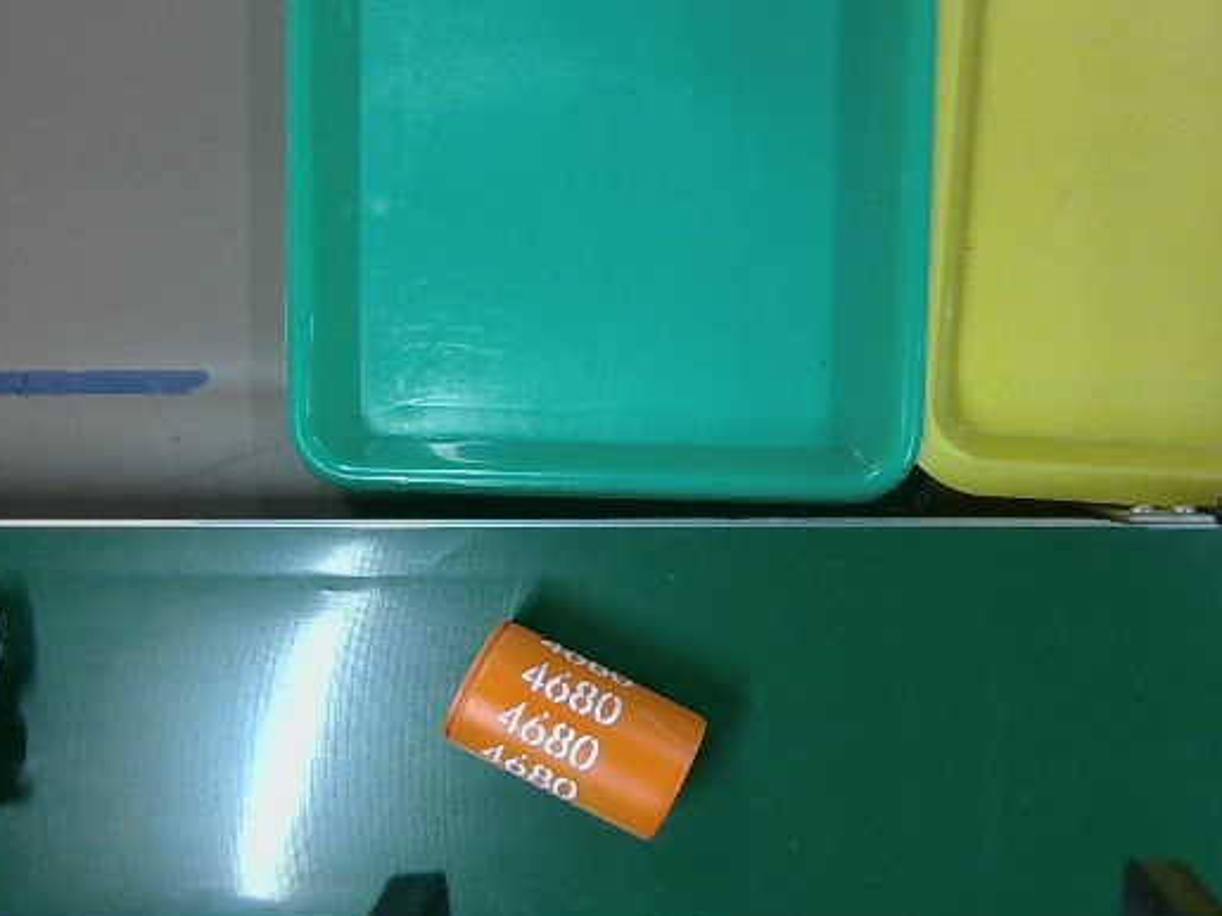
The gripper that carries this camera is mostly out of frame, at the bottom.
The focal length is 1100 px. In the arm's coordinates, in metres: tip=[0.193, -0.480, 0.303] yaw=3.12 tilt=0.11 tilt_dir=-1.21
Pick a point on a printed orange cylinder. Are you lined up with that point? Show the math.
Printed orange cylinder: pixel (554, 717)
Going straight down, the gripper lands at: (760, 645)
Offset right in the image ≈ -0.071 m
Offset up in the image ≈ -0.021 m
Image right, in the arm's axes = (cos(yaw), sin(yaw)) = (cos(3.12), sin(3.12)) = (-1.000, 0.022)
Image up, in the arm's axes = (-sin(yaw), cos(yaw)) = (-0.022, -1.000)
Move = offset right · image right + offset up · image up = -0.071 · (-1.000, 0.022) + (-0.021) · (-0.022, -1.000) = (0.071, 0.019) m
Goal = tip + move = (0.193, -0.480) + (0.071, 0.019) = (0.264, -0.461) m
Distance to move = √(0.071² + 0.019²) = 0.073 m
Lined up (within 0.02 m)? 0.073 ≥ 0.02, so no
